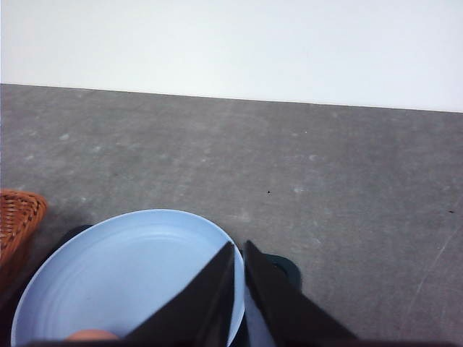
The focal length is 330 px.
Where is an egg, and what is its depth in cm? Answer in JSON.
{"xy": [90, 335], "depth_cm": 24.8}
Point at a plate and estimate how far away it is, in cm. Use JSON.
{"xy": [131, 268], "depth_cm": 33.8}
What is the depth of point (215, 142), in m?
0.553
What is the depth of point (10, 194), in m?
0.355
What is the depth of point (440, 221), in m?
0.396
